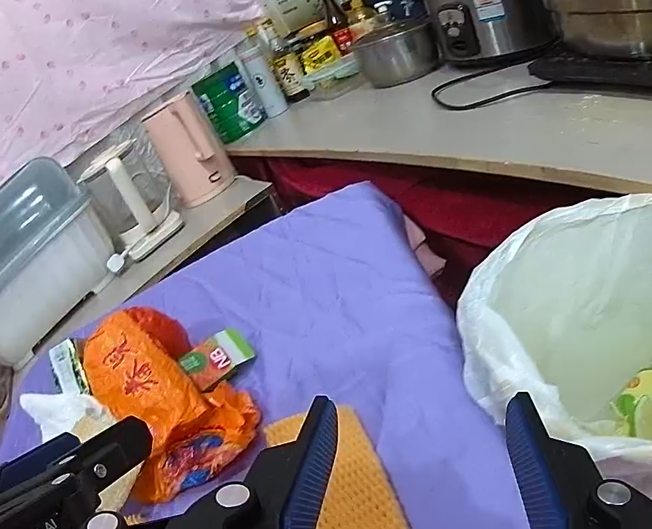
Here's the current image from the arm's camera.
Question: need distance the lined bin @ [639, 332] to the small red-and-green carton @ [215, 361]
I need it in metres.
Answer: 0.420 metres

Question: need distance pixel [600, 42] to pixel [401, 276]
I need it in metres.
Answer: 0.414 metres

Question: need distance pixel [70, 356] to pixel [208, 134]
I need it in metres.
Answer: 0.654 metres

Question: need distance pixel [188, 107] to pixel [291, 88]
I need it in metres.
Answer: 0.350 metres

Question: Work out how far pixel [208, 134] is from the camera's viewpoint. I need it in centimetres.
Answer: 94.0 centimetres

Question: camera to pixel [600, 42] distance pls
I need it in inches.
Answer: 18.3 inches

